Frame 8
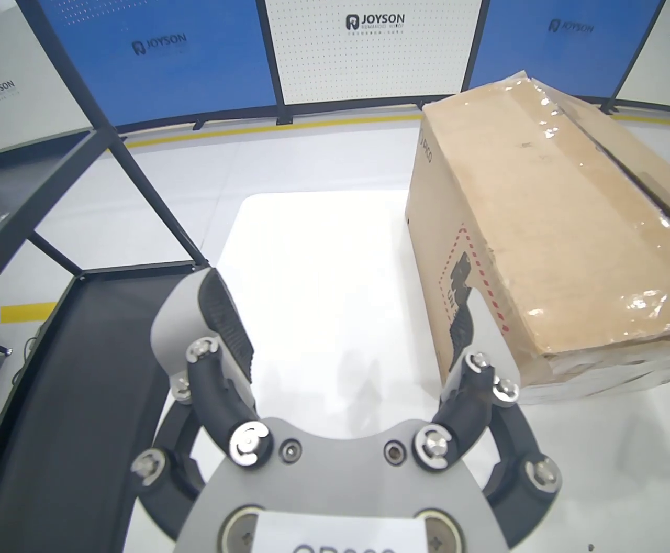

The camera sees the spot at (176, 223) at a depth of 538 millimetres.
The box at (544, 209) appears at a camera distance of 171 millimetres.
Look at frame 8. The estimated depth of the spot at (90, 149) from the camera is 349 millimetres.
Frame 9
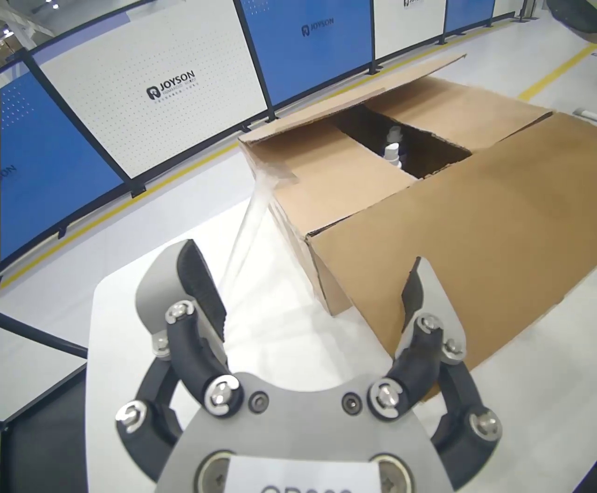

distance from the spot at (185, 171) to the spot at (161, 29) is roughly 1025 millimetres
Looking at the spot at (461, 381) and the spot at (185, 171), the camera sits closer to the spot at (461, 381).
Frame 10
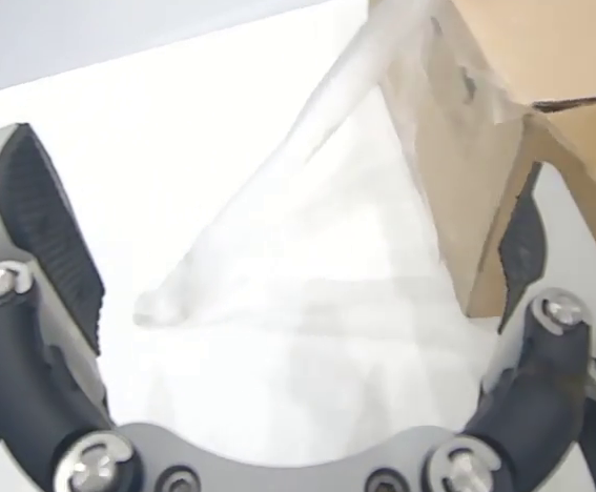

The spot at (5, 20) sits 1595 millimetres from the camera.
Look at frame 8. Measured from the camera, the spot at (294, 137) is 1853 millimetres away.
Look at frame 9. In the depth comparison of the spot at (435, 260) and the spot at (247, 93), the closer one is the spot at (435, 260).
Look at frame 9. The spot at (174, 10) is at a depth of 1452 millimetres.
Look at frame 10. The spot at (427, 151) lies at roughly 301 millimetres from the camera.
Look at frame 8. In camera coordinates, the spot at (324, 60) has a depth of 1729 millimetres.
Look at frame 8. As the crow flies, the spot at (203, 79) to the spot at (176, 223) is 1842 millimetres.
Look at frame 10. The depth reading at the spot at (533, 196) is 114 millimetres.
